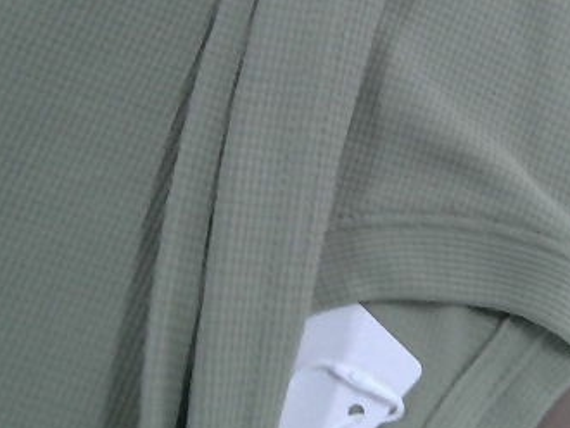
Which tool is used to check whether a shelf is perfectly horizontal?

A spirit level

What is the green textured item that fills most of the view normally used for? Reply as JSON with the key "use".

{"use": "wearing as clothing"}

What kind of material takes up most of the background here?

Green textured fabric

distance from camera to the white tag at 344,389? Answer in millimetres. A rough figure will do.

Roughly 195 mm

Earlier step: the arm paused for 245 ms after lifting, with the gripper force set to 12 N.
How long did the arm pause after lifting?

The arm paused for 245 ms after lifting.

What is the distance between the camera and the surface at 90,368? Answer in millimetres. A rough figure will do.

Roughly 190 mm

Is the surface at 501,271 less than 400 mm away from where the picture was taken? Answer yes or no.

Yes

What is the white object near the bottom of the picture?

A tag

